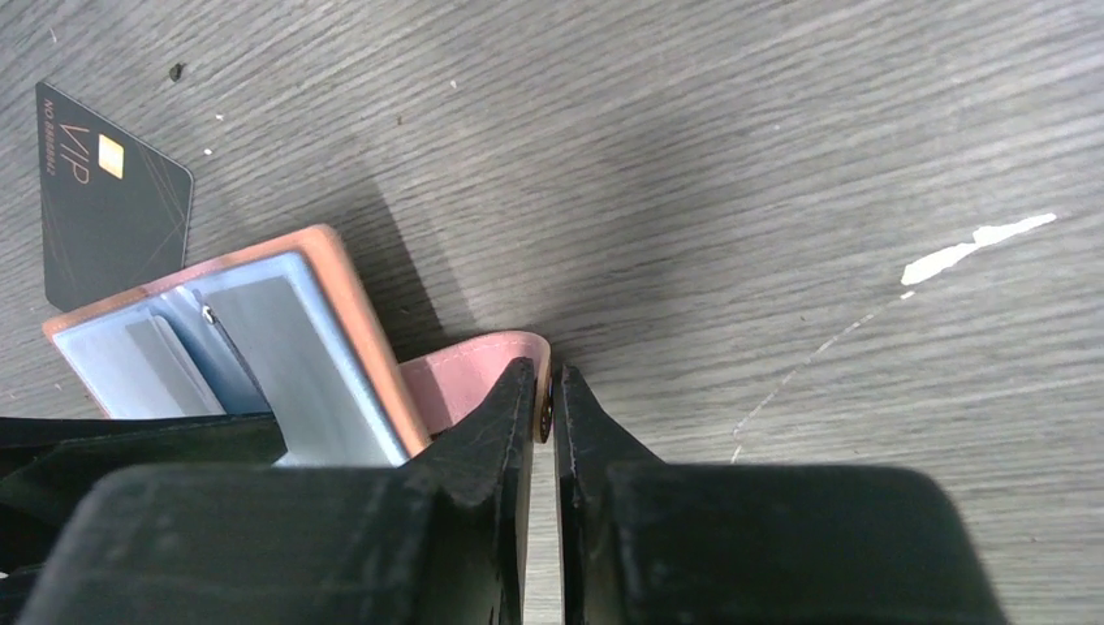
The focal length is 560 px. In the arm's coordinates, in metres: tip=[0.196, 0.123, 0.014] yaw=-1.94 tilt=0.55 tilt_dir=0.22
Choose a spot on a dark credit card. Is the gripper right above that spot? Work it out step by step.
Dark credit card: pixel (116, 189)
Spot straight below the gripper: (543, 378)
Error right in the image ≈ -0.138 m
Error up in the image ≈ 0.040 m
Image right, in the arm's axes = (cos(yaw), sin(yaw)) = (cos(-1.94), sin(-1.94)) = (-0.361, -0.933)
Image up, in the arm's axes = (-sin(yaw), cos(yaw)) = (0.933, -0.361)
Move = error right × image right + error up × image up = -0.138 × (-0.361, -0.933) + 0.040 × (0.933, -0.361) = (0.087, 0.114) m
Target = tip + move = (0.196, 0.123) + (0.087, 0.114) = (0.283, 0.237) m
Distance to move = √(0.087² + 0.114²) = 0.143 m
Lined up (within 0.02 m)? 0.143 ≥ 0.02, so no
